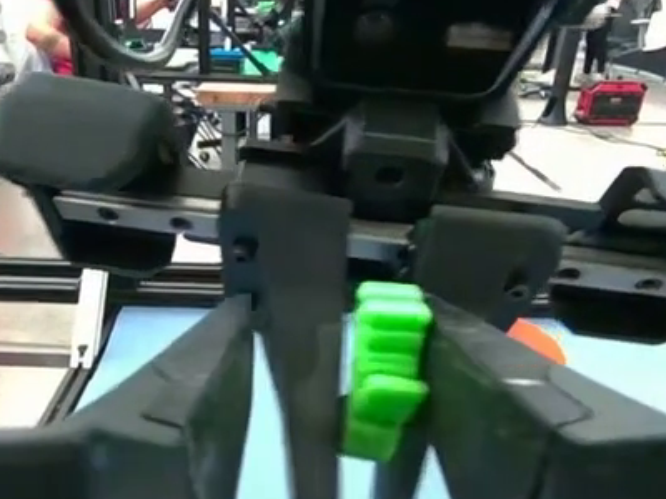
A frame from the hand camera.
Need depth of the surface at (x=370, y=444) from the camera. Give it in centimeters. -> About 10.3 centimeters.
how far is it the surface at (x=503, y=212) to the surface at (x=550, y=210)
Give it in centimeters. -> About 2.0 centimeters apart.
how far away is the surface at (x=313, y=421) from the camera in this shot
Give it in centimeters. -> 10.7 centimeters from the camera.
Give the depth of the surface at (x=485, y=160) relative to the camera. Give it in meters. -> Maybe 0.152 meters.
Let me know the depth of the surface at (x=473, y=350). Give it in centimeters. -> It's about 8.3 centimeters away.
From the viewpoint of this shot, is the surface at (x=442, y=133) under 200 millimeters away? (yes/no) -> Yes.
